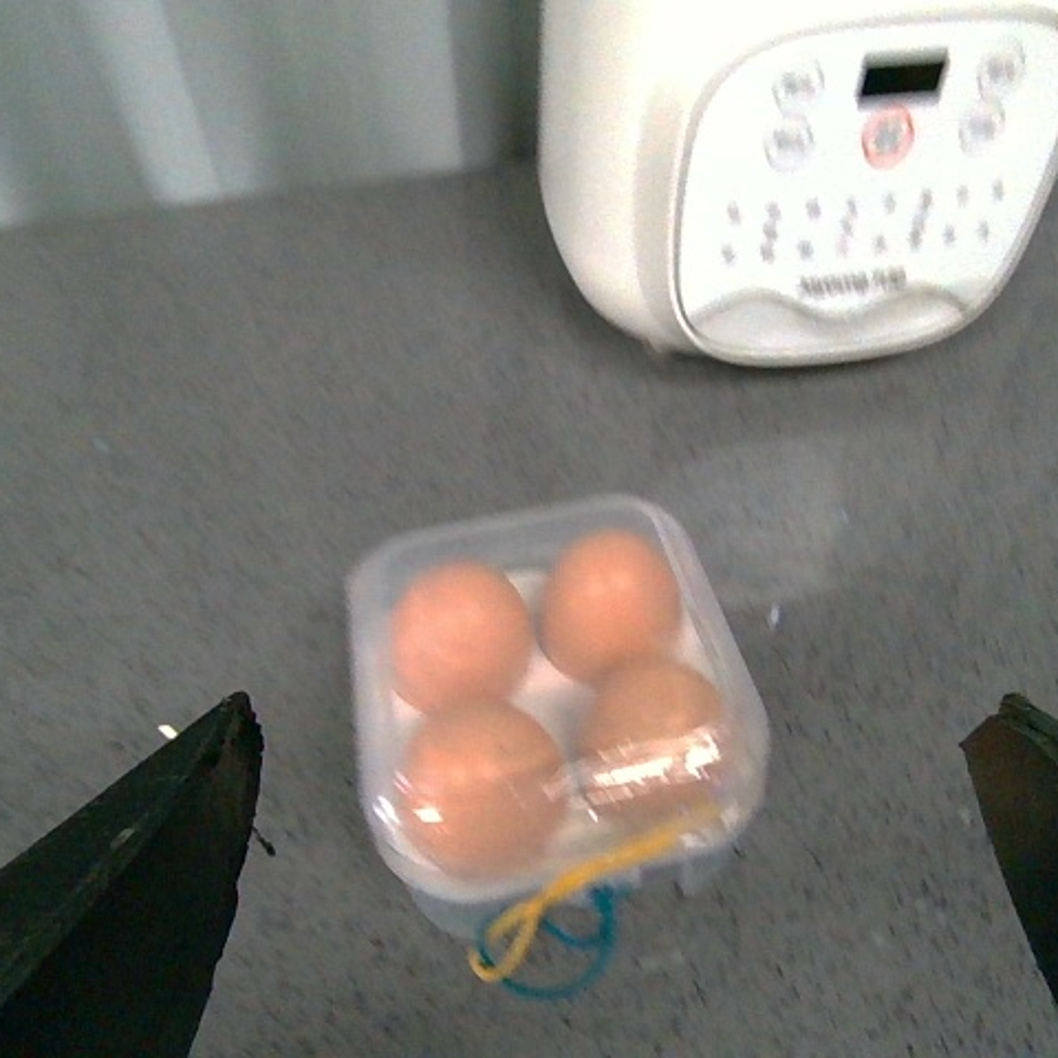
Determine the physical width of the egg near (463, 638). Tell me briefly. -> That'd be about 3.7 centimetres.
